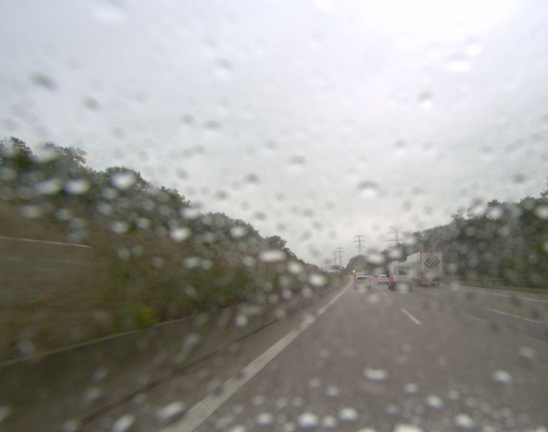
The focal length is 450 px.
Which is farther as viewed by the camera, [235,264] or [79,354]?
[235,264]

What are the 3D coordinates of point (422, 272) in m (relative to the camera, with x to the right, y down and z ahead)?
(16.36, 6.04, 46.07)

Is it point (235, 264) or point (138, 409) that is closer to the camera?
point (138, 409)

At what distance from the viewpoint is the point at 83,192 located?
7654cm

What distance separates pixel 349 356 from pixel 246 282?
4.50 meters

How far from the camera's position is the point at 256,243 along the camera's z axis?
17.0 metres

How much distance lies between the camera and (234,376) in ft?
22.8

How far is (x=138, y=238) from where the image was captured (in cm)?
928

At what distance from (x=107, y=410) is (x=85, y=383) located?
39 cm

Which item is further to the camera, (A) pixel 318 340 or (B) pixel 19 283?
(A) pixel 318 340

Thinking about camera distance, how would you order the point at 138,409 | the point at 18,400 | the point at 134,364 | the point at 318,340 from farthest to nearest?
the point at 318,340 > the point at 134,364 > the point at 138,409 > the point at 18,400

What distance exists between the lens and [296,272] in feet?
63.8

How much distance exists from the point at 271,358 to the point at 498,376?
4.13 metres

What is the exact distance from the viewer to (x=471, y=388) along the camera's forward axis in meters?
5.23

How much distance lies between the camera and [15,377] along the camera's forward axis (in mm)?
4451

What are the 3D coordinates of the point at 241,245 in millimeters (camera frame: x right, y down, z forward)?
(-884, 954, 14319)

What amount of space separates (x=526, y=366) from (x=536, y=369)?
0.27 metres

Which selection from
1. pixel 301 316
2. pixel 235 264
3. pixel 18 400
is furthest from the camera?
pixel 301 316

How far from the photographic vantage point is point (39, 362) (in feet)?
15.9

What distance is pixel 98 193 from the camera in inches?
2893

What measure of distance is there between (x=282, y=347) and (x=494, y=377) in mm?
4894

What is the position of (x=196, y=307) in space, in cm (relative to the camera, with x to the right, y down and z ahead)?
(-157, 198, 986)

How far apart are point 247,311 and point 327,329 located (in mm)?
2283
